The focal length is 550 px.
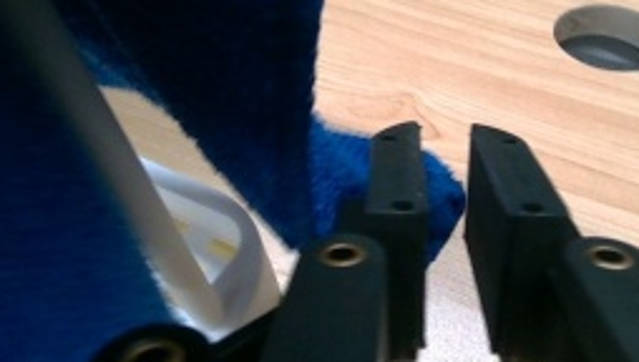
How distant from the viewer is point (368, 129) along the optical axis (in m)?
0.21

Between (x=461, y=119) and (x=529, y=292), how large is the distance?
0.14 m

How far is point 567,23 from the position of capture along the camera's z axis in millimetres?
235

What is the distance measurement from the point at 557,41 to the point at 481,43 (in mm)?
36

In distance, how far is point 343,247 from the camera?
7.2cm

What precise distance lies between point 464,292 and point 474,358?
0.02 metres

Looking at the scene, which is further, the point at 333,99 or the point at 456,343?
the point at 333,99

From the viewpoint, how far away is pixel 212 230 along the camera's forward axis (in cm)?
16.6

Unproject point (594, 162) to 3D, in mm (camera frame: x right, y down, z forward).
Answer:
(97, -6, 181)

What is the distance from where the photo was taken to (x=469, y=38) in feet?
0.77

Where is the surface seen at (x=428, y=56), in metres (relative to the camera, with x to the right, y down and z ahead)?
(0.047, -0.054, 0.230)

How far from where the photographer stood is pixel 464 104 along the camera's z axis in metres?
0.21

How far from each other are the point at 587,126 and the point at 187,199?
0.466ft

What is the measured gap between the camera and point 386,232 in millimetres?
77

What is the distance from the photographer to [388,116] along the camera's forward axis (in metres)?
0.21

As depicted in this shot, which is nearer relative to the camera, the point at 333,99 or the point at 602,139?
the point at 602,139

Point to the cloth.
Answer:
[184,26]
